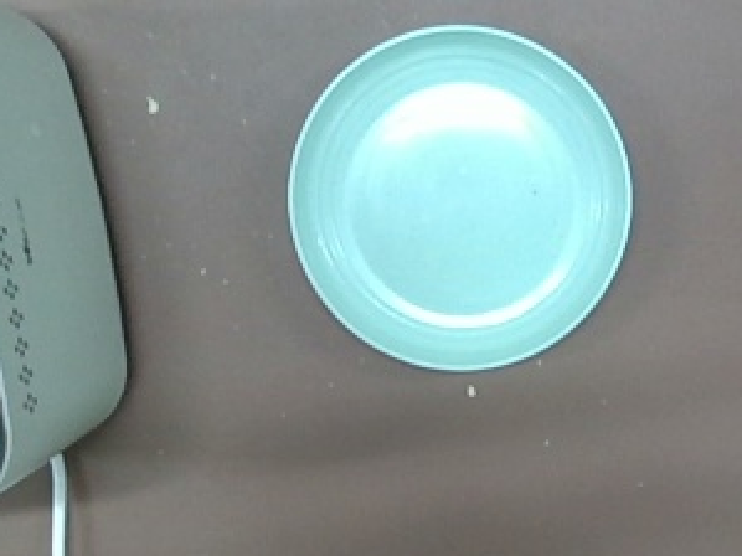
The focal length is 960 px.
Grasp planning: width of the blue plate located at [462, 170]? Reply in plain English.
The blue plate located at [462, 170] has a width of 19.8 centimeters.

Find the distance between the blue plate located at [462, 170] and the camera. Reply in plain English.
The z-distance from the camera to the blue plate located at [462, 170] is 57.2 centimeters.

